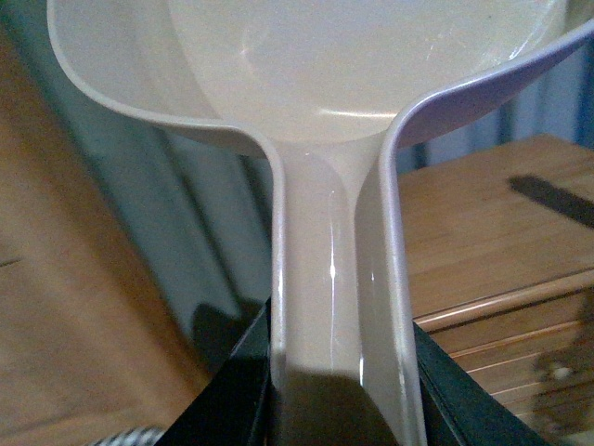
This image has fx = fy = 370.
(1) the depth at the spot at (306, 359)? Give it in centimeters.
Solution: 7.9
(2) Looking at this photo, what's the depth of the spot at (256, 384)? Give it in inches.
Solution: 2.6
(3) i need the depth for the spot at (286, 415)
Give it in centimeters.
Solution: 7.2
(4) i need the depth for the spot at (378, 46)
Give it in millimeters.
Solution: 167
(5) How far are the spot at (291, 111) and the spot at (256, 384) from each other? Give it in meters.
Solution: 0.134
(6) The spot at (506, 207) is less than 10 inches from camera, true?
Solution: Nope.
